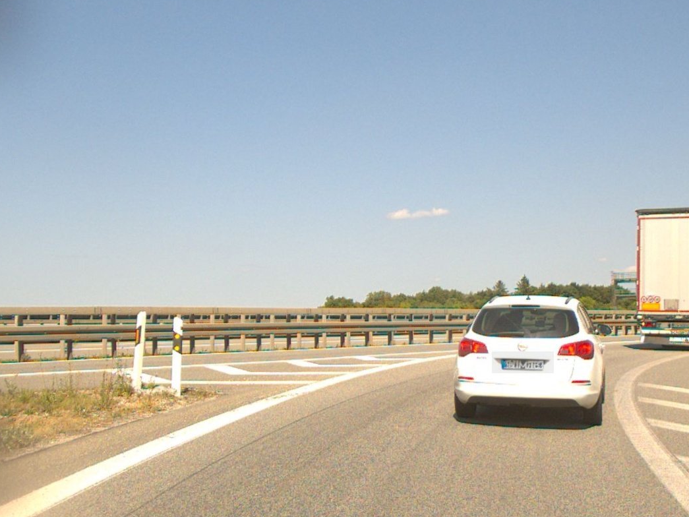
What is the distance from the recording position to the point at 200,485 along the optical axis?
8250 mm

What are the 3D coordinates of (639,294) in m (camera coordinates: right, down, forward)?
(8.78, 1.02, 31.47)

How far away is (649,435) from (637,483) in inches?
123

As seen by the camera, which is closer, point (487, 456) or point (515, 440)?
point (487, 456)

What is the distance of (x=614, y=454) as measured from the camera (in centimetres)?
1040

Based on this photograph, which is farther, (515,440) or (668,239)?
(668,239)

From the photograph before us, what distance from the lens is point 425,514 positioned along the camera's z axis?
7.36m

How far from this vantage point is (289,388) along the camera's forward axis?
637 inches

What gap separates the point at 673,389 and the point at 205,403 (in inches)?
321

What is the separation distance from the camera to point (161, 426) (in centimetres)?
1152

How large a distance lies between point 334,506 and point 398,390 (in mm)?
8867

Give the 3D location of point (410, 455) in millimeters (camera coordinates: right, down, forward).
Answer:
(625, 1772, 10017)

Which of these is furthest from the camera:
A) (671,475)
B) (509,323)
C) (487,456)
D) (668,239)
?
(668,239)

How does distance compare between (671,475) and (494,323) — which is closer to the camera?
(671,475)

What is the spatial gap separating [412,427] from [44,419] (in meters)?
4.01

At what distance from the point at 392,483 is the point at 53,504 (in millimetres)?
2626

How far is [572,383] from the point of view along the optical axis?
450 inches

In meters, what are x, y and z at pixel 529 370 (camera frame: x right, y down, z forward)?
(2.03, 1.18, 11.63)

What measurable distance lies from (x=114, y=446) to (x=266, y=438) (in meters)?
1.56

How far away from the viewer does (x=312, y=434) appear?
1117cm

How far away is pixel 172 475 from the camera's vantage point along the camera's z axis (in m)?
8.58

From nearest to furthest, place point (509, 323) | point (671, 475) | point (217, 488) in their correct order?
1. point (217, 488)
2. point (671, 475)
3. point (509, 323)

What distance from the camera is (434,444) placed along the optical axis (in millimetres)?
11066
